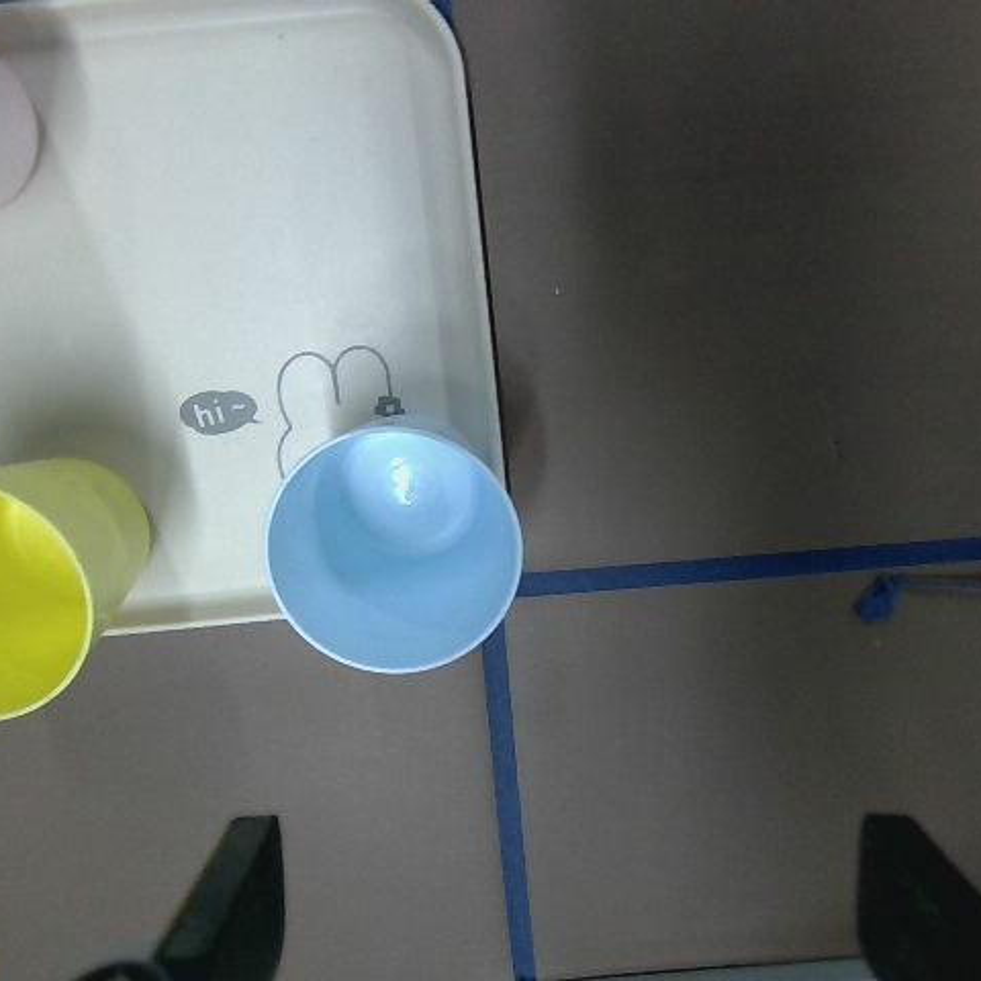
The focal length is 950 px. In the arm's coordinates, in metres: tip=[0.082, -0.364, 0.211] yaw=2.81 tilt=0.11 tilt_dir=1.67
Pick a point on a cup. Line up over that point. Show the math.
Cup: pixel (393, 542)
Going straight down, the gripper lands at: (516, 528)
Error right in the picture ≈ -0.048 m
Error up in the picture ≈ -0.003 m
Picture right, in the arm's axes = (cos(yaw), sin(yaw)) = (cos(2.81), sin(2.81)) = (-0.946, 0.326)
Picture up, in the arm's axes = (-sin(yaw), cos(yaw)) = (-0.326, -0.946)
Move = error right * picture right + error up * picture up = -0.048 * (-0.946, 0.326) + (-0.003) * (-0.326, -0.946) = (0.046, -0.013) m
New position = tip + move = (0.082, -0.364) + (0.046, -0.013) = (0.128, -0.377) m
Length of the move = sqrt(0.046^2 + (-0.013)^2) = 0.048 m
Lined up to begin with (within 0.02 m)? 0.048 >= 0.02, so no
